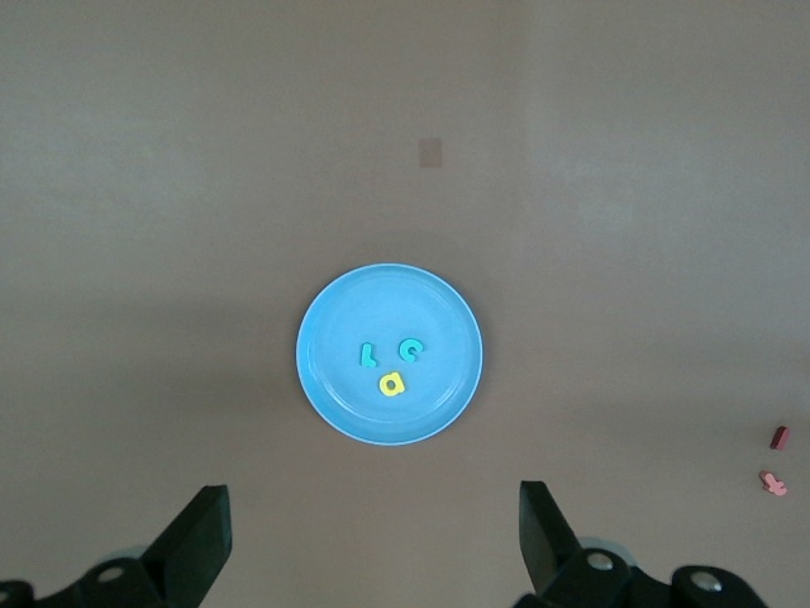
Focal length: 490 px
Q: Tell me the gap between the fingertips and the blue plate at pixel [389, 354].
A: I estimate 378 mm.
